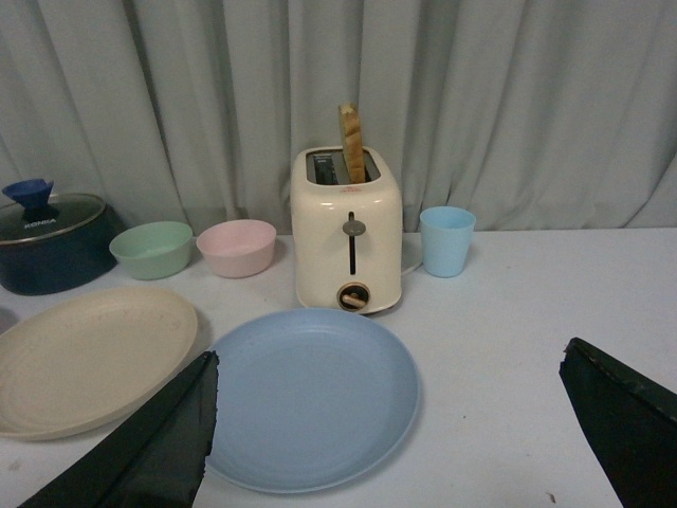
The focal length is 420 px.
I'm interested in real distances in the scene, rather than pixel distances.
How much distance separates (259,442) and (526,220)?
0.555 m

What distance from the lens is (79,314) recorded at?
533 mm

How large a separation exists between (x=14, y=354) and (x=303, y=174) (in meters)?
0.390

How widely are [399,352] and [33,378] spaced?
0.393 m

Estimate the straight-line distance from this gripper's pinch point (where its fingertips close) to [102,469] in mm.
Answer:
58

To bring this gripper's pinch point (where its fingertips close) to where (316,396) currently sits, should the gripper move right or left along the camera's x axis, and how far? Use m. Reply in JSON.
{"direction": "left", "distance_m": 0.030}

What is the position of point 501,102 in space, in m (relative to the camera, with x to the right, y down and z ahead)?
(0.232, -0.223, 0.595)

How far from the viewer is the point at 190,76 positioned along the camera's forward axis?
22.56 inches

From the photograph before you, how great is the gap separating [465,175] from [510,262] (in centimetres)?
14.9

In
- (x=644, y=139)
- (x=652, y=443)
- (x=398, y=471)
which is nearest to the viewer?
(x=652, y=443)

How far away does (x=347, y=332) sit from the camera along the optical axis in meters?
0.485

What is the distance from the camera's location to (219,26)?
1.834 ft

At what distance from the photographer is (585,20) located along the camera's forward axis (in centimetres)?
53.5

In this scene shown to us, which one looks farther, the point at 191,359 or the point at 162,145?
the point at 162,145

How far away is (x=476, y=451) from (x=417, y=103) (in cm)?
45.6

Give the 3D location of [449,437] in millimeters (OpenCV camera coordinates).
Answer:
(100, 162, 380)

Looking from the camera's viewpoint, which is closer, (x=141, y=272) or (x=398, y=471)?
(x=398, y=471)

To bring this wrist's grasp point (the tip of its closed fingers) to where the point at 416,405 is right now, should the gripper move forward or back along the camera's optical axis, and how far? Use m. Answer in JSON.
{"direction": "forward", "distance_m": 0.280}

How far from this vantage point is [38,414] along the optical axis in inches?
16.03

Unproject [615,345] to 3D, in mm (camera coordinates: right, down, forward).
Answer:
(316, 99, 477)

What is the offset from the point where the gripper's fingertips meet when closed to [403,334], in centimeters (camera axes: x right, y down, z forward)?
(6.9, 6.8, 40.3)

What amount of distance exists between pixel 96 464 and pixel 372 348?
0.407 meters

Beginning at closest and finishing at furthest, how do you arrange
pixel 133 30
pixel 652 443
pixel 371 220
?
pixel 652 443, pixel 371 220, pixel 133 30

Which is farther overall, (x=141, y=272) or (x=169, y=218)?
(x=169, y=218)

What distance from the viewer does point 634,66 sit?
1.856 ft

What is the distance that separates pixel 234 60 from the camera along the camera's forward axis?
55.7 cm

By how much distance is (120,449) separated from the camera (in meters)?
0.073
